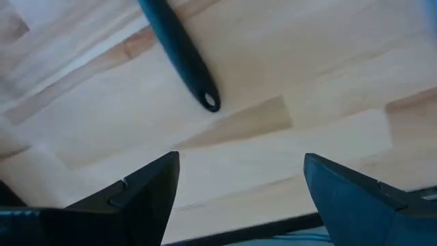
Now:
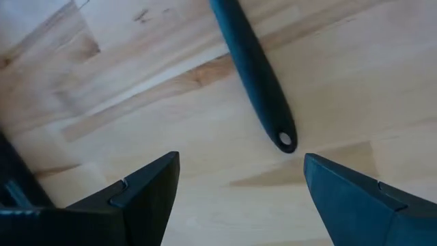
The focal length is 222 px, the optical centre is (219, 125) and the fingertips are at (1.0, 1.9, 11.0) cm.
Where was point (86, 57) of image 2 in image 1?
[15, 37]
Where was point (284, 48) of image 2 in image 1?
[198, 15]
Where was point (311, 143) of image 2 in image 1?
[233, 102]
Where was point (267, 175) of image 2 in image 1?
[202, 135]
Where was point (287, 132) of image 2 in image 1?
[211, 95]
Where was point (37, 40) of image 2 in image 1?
out of view
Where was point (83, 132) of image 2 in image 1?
[27, 114]
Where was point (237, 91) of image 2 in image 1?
[163, 61]
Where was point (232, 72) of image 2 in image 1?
[155, 43]
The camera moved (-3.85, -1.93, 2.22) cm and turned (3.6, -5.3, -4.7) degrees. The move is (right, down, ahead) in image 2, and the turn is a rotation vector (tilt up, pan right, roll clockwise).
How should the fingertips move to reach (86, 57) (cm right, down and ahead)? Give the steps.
In image 1: (15, 37)
Lens distortion: small
With the camera's turn undone = (15, 37) rotated by (-3.6, 5.3, 4.7) degrees = (60, 45)
Parallax in x = 60 − 86 = -26 px
Pixels from centre = 60 − 219 = -159 px
Depth = (focal length × move right − pixels from centre × move ahead) ÷ parallax = (222 × (-3.85) − (-159) × 2.22) ÷ (-26) = (-854.7 − (-352.98)) ÷ (-26) = -501.72 ÷ (-26) = 19.3 cm
Right of the camera ≈ -11.8 cm
Down from the camera ≈ -5.9 cm
Offset = (right, down, depth) − fingertips = (-11.8, -5.9, 19.3) − (1.0, 1.9, 11.0) = (-12.8, -7.8, 8.3) cm
Is that point where the fingertips would close? no
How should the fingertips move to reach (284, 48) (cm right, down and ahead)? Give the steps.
In image 1: (198, 15)
Lens distortion: small
With the camera's turn undone = (198, 15) rotated by (-3.6, 5.3, 4.7) degrees = (227, 32)
Parallax in x = 227 − 284 = -57 px
Pixels from centre = 227 − 219 = 8 px
Depth = (focal length × move right − pixels from centre × move ahead) ÷ parallax = (222 × (-3.85) − 8 × 2.22) ÷ (-57) = (-854.7 − 17.76) ÷ (-57) = -872.46 ÷ (-57) = 15.3 cm
Right of the camera = (x − centre x) × depth ÷ focal length = (284 − 219) × 15.3 ÷ 222 = 4.5 cm
Down from the camera = (y − centre y) × depth ÷ focal length = (48 − 125) × 15.3 ÷ 222 = -5.3 cm
Offset = (right, down, depth) − fingertips = (4.5, -5.3, 15.3) − (1.0, 1.9, 11.0) = (3.5, -7.2, 4.3) cm
Is that point where the fingertips would close? no
